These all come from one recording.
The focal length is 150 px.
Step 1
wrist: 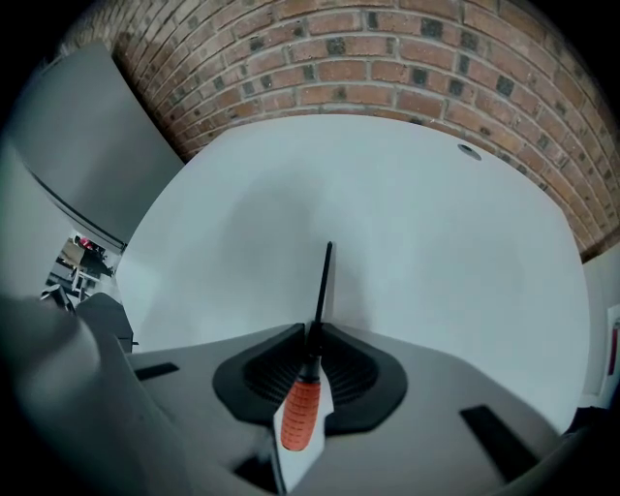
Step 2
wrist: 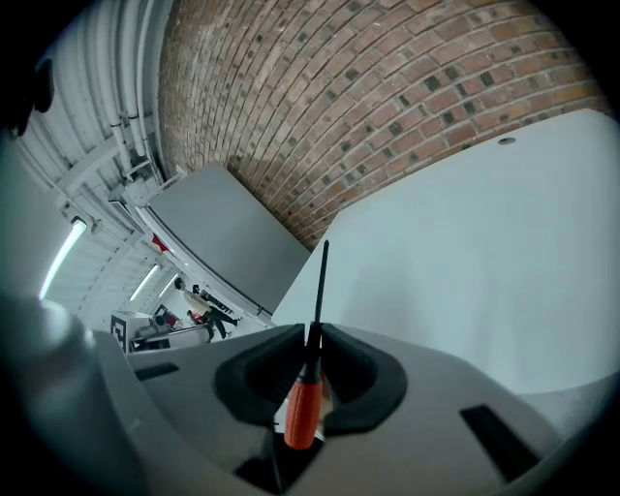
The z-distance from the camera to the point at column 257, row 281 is 0.773 m.
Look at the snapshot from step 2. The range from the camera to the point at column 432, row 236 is 0.236 m.
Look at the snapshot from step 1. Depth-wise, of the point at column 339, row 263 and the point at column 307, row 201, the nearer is the point at column 339, row 263.
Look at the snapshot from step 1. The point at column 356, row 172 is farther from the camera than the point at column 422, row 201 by 0.035 m.
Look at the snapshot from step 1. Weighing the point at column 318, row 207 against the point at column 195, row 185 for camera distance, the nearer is the point at column 318, row 207.
